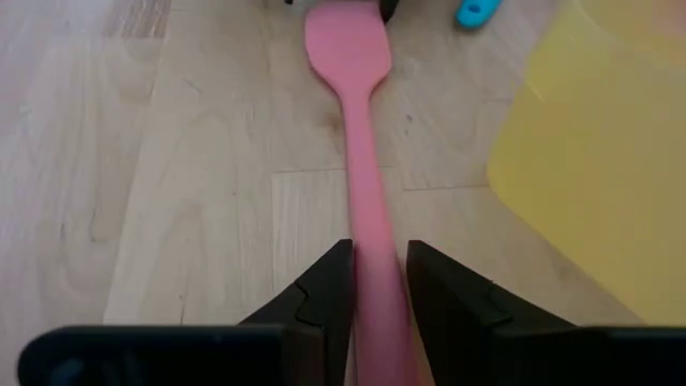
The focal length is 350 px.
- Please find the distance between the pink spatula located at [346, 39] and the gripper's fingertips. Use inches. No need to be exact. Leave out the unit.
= 4
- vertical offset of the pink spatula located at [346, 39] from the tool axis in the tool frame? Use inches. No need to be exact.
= up 3
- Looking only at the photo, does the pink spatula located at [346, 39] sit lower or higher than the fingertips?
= higher
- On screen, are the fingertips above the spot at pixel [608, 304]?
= yes
